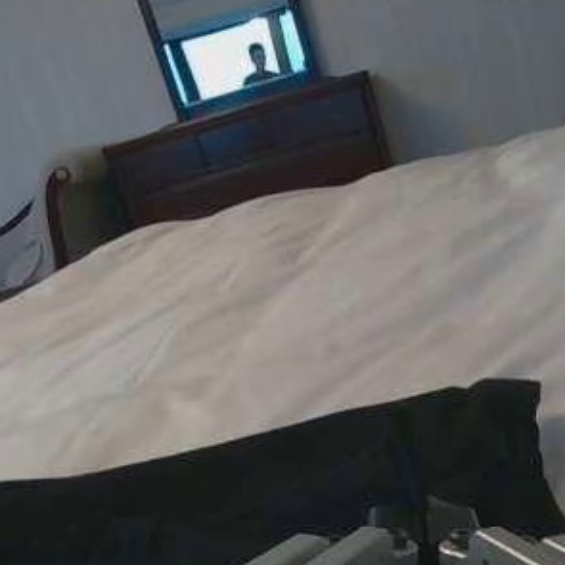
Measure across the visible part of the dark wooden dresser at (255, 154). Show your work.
Actual size ≈ 112.7 cm
Endpoints: (122, 196), (378, 117)
Apparent size = √((378 - 122)² + (196 - 117)²) = 268 px
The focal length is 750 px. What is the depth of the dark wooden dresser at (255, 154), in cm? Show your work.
Distance = focal length × actual size / apparent size = 750 × 112.7 / 268 = 315.4 cm
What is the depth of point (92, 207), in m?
3.18
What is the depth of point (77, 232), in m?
3.08
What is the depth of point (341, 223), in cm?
107.8
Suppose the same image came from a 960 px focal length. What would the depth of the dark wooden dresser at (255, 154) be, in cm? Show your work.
Distance = focal length × actual size / apparent size = 960 × 112.7 / 268 = 403.7 cm
